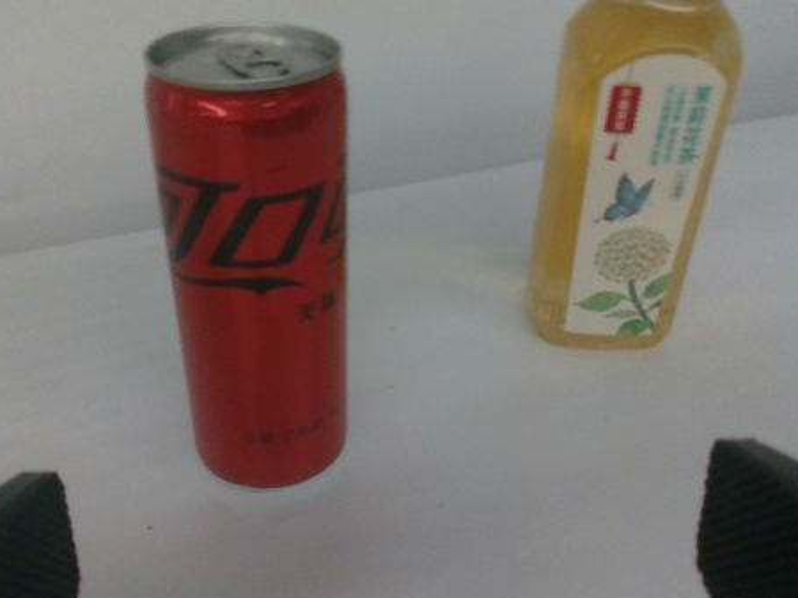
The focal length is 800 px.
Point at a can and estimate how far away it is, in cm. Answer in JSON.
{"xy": [254, 265], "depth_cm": 23.1}
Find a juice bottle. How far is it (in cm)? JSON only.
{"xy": [630, 178], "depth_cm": 30.2}
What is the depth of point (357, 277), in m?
0.411
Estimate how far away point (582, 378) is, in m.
0.341
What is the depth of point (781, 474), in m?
0.094
